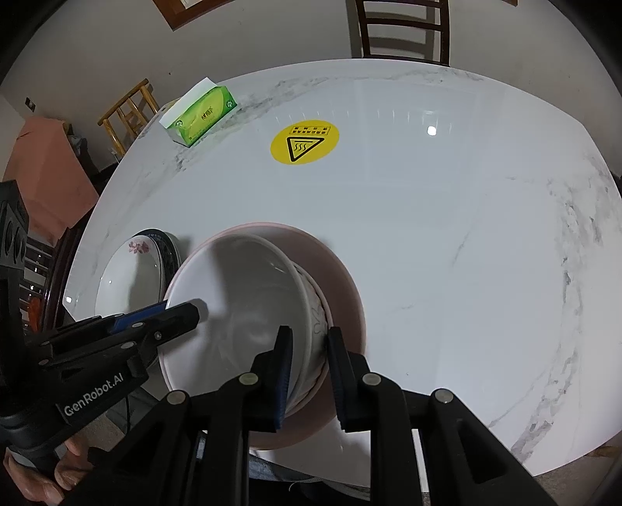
Which has the larger distance to the camera, the surface at 479,302 or the surface at 141,266?
Answer:
the surface at 141,266
Is the surface at 140,246 less than 50 cm away from where the picture was taken?
Answer:
yes
Please determine how far apart the surface at 140,246 and the surface at 141,266 are.
Answer:
3.0 cm
what's the real distance the surface at 507,245 to the surface at 479,302
Answer:
7.6 cm
the surface at 418,406 further than 10 cm from cam
Answer:
no
